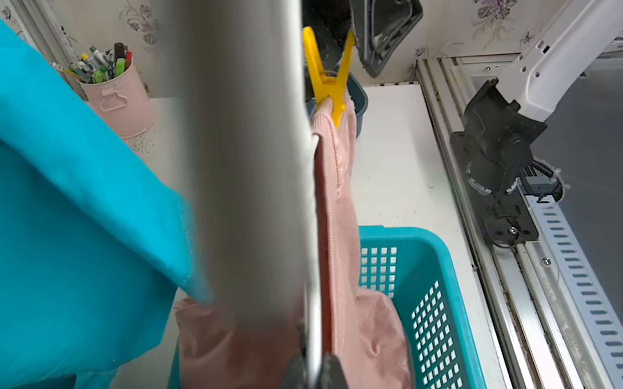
| nearer to lens (the surface at column 12, row 164 / the surface at column 436, row 284) | The surface at column 12, row 164 |
| nearer item, the surface at column 52, row 251 vs the surface at column 424, row 223 | The surface at column 52, row 251 |
| distance camera to the surface at column 541, row 92 | 42 cm |
| the surface at column 107, row 90 z distance from camera | 62 cm |
| the surface at column 615, row 183 depth value | 56 cm |
| distance between the surface at column 436, row 284 and the surface at column 541, row 92 | 24 cm |
